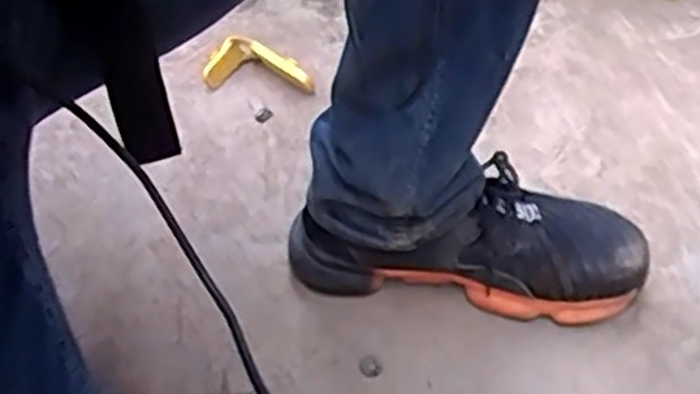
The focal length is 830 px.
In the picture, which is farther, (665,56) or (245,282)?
(665,56)

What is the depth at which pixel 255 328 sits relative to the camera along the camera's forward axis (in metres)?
0.66

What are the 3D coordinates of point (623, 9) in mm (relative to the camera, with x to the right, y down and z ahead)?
(296, -203, 890)

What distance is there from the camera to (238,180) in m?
0.77

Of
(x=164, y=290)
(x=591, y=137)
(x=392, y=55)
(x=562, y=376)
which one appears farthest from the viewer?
(x=591, y=137)

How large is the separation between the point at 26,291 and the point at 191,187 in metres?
0.43

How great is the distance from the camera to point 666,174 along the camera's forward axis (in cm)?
74.4

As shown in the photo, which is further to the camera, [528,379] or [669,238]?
[669,238]

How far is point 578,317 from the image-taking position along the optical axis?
639 millimetres

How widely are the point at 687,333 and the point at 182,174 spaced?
44.8 cm

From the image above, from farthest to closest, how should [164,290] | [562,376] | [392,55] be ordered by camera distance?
[164,290], [562,376], [392,55]

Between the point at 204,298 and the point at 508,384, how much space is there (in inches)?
9.49

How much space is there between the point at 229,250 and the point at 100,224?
4.93 inches

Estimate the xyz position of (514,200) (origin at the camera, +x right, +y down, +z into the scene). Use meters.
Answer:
(0.123, 0.002, 0.627)

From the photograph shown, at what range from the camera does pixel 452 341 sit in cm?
64.9

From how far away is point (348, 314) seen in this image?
0.67m

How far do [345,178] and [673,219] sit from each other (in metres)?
0.31

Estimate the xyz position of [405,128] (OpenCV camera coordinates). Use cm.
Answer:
(3.5, -4.4, 52.9)

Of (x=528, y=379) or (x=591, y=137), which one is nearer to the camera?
(x=528, y=379)

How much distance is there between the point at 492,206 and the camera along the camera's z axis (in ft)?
2.03

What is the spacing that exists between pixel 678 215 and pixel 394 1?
1.197ft

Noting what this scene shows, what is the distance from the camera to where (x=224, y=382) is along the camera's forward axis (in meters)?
0.63

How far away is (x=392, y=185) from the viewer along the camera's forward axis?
54.4 cm
